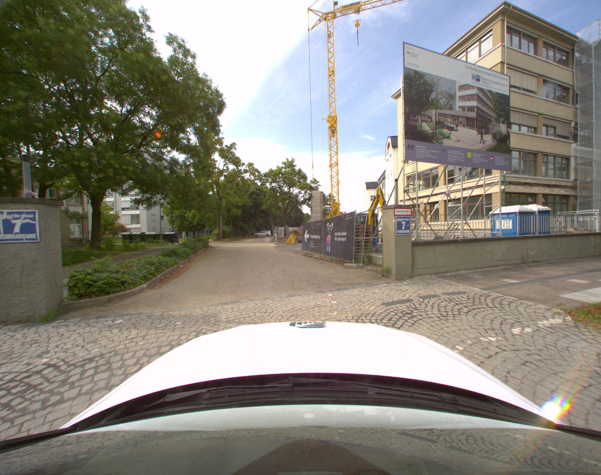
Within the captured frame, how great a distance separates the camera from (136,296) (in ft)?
16.0

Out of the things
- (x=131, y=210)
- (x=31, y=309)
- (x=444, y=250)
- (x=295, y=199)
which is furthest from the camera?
(x=131, y=210)

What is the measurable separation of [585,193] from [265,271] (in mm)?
35518

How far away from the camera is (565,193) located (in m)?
24.4

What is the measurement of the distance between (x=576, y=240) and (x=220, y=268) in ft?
46.3

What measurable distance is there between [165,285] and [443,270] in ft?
25.9

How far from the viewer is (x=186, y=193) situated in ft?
42.1

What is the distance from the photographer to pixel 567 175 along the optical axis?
25221 mm

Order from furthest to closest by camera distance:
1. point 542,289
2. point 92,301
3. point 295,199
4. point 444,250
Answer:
1. point 295,199
2. point 444,250
3. point 542,289
4. point 92,301

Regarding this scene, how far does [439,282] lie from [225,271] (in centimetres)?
682

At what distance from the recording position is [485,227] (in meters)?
8.83

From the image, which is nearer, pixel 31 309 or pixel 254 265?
pixel 31 309

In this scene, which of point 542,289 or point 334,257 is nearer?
point 542,289

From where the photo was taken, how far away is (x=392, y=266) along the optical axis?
6.00 meters

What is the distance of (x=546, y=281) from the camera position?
18.9 ft

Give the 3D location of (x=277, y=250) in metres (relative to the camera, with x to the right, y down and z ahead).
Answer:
(-2.12, 1.10, 17.71)

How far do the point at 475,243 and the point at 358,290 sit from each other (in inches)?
179

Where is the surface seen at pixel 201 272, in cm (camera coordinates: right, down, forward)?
(-397, 138, 862)

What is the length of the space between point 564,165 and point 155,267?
3975cm

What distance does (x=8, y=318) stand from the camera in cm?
392

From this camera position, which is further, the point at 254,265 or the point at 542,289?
the point at 254,265

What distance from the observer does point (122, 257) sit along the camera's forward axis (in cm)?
1241

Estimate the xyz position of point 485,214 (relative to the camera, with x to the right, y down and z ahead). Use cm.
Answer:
(709, -82, 881)
